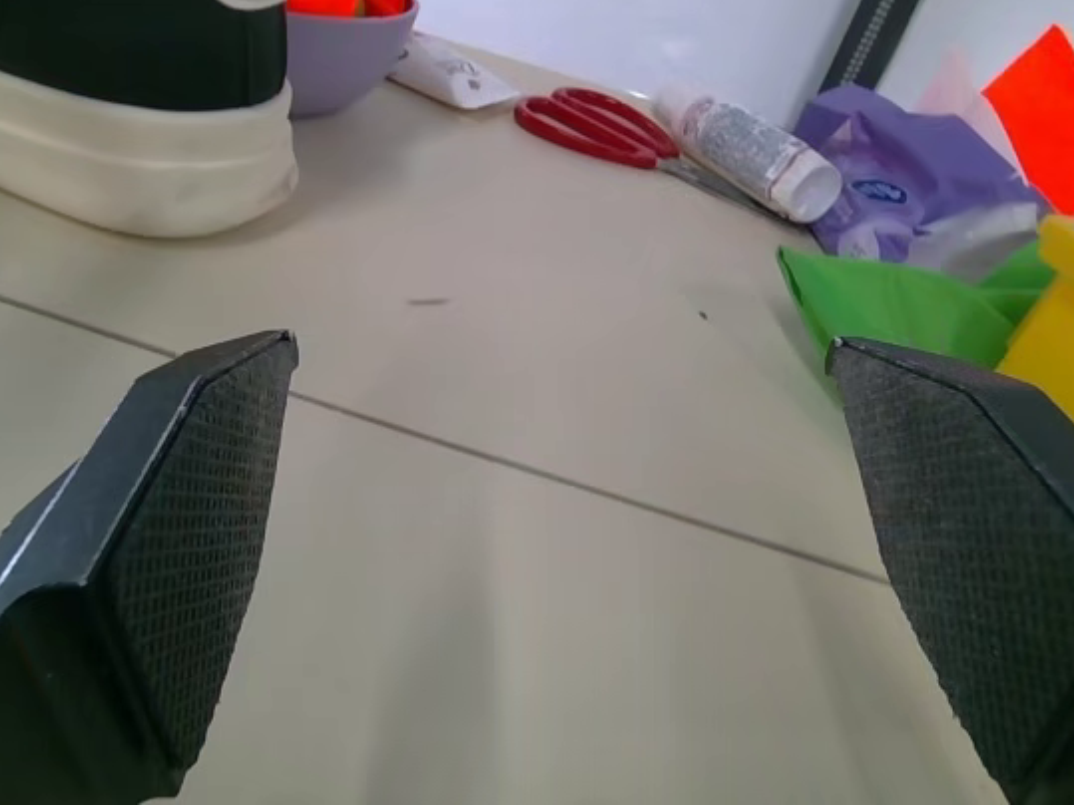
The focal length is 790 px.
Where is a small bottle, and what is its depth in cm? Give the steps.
Pixel: (744, 148)
Edge pixels: (728, 181), (765, 119)
Span in the image = √((765 − 728)² + (181 − 119)²) = 72 px
True span ≈ 4.1 cm
Distance from the camera = focal length × true span / span in the image = 790 × 4.1 / 72 = 45.0 cm
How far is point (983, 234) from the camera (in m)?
0.348
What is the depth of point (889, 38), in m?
0.713
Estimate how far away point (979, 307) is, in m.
0.281
